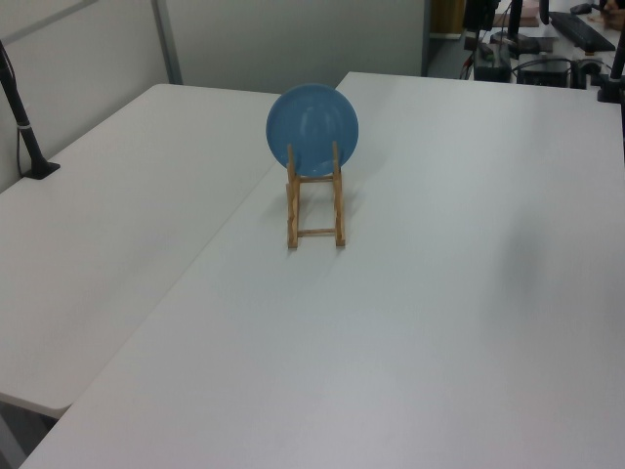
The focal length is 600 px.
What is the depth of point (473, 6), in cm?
96.7
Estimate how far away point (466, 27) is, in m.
0.981
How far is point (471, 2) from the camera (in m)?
0.958
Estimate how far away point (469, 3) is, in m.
0.958
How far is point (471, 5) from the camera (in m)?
0.961
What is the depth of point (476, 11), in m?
0.959
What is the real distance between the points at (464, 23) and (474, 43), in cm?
4.7
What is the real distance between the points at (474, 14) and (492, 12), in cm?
12.1
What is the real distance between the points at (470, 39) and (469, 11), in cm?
5.5
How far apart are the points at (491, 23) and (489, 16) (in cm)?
1.4
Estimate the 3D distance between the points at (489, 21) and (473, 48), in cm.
9.8
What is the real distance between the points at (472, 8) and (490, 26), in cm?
13.5
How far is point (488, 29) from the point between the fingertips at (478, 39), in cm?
4.5
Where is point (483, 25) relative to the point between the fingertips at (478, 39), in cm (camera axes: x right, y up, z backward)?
1.8, 3.3, -2.5
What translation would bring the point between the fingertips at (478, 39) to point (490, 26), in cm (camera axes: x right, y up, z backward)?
2.9, 2.9, -2.0
